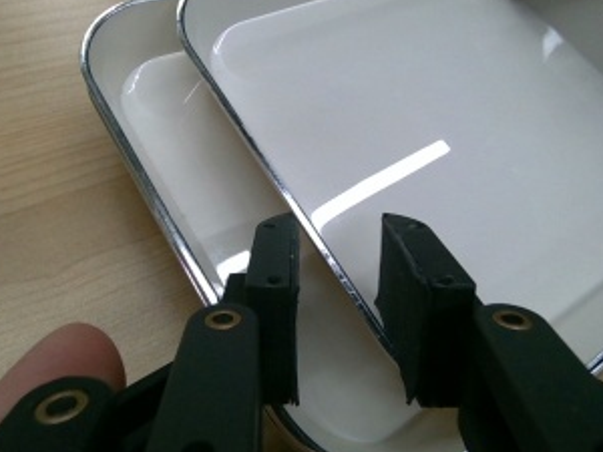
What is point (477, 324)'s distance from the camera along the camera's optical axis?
0.069 metres

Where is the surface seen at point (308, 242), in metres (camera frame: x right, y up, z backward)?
(0.002, -0.004, -0.122)

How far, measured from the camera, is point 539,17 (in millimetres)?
205

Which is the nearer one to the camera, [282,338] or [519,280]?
[282,338]

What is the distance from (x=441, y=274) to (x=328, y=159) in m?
0.080

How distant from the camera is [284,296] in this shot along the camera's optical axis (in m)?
0.074

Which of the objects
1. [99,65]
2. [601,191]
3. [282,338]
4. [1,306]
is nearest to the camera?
[282,338]

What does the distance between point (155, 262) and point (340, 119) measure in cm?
8.2

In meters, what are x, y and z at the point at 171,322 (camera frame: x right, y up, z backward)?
(-0.034, -0.026, -0.115)

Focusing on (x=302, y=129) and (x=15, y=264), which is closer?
(x=15, y=264)

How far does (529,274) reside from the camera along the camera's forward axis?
14.7cm

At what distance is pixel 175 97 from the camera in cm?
14.7

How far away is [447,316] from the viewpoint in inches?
2.91

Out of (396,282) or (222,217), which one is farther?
(222,217)

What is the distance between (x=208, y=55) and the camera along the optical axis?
15.7cm

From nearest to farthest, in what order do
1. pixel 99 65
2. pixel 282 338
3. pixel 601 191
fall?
pixel 282 338, pixel 99 65, pixel 601 191

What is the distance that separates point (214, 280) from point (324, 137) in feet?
0.214

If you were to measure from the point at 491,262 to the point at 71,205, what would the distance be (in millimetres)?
130

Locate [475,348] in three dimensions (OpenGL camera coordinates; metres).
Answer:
(0.028, -0.020, -0.069)

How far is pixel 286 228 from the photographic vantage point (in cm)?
9.4

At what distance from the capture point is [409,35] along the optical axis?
7.18 inches

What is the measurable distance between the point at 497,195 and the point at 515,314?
0.320ft

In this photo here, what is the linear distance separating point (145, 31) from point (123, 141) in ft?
0.164
